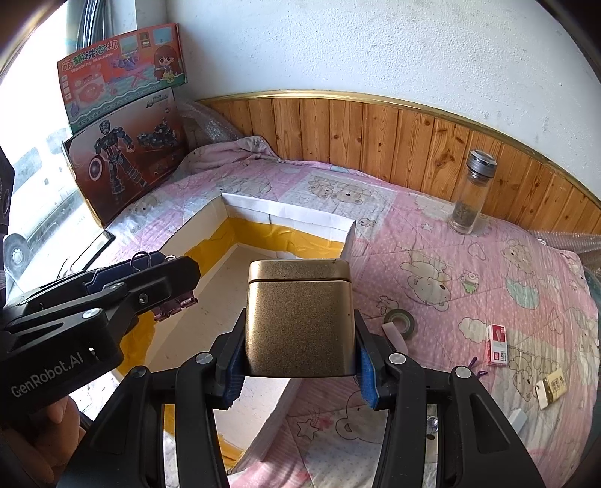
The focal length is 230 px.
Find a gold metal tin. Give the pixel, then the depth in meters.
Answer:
[299, 319], 0.091 meters

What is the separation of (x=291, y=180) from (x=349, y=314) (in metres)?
0.56

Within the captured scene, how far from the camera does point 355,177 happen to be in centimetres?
59.9

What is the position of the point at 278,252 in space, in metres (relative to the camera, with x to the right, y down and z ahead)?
(-0.038, -0.003, 0.393)

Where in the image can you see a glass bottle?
[471,193]

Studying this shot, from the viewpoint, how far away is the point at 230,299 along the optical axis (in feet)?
1.16

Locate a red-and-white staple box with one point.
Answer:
[498,344]

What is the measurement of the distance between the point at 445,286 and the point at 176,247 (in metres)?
0.43

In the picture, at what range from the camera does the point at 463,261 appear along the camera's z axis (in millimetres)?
375

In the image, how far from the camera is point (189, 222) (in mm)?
305

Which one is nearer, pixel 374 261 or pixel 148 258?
pixel 148 258

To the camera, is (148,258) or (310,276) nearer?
(310,276)

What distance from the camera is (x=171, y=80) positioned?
56.1 cm

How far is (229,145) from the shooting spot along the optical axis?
66.5 cm

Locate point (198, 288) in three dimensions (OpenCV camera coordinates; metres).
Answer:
(-0.171, 0.057, 0.359)

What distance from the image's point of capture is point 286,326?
0.09 m

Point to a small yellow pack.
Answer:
(552, 387)

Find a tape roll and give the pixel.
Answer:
(401, 322)

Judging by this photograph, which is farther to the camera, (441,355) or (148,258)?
(441,355)

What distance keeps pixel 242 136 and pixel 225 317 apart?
0.62 metres

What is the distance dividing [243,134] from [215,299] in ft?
1.96

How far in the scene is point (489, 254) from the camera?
37.9cm

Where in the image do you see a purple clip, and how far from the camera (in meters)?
(473, 361), 0.233 meters
